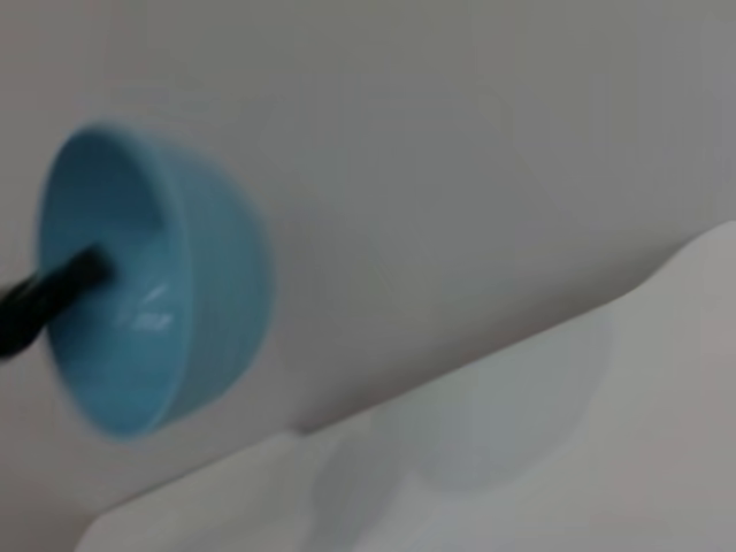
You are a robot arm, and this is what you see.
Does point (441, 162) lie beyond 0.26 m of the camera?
yes
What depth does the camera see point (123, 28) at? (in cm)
I'd estimate 41.3 cm.
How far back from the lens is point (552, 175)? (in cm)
Maybe 41.2 cm.
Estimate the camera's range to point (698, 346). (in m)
0.368 m.
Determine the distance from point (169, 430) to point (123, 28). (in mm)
Estimated: 407 mm.
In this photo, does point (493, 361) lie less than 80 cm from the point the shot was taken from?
yes
